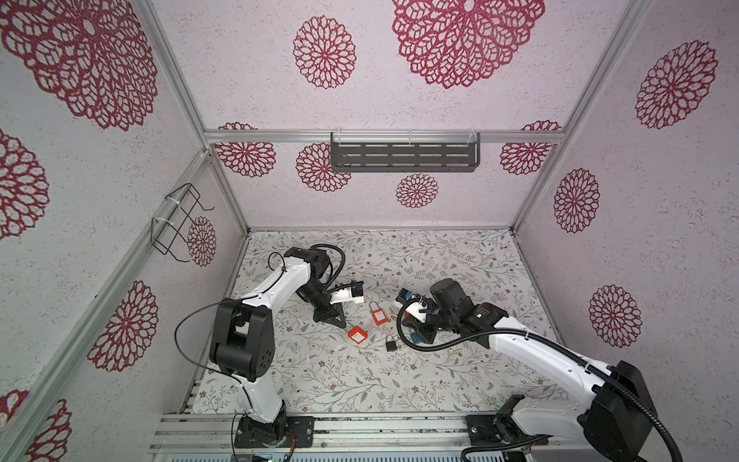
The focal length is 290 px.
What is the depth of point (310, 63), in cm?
79.2
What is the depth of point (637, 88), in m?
0.71
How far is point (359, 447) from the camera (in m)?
0.74
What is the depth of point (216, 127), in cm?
92.7
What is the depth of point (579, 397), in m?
0.45
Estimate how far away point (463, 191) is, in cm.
114.9
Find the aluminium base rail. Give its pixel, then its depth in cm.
(442, 432), 77.0 cm
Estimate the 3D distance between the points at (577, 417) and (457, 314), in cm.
25.7
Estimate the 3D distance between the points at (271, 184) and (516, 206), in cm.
100.1
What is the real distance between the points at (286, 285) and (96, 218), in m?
0.42
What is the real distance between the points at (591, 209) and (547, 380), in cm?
53.3
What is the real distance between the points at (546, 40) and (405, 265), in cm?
77.8
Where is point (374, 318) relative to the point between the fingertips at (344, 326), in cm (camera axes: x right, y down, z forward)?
9.0, 0.5, 13.6
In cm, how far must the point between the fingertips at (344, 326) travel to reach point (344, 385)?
17.6
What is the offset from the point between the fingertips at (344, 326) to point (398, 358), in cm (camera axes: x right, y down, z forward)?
16.4, 11.6, 6.6
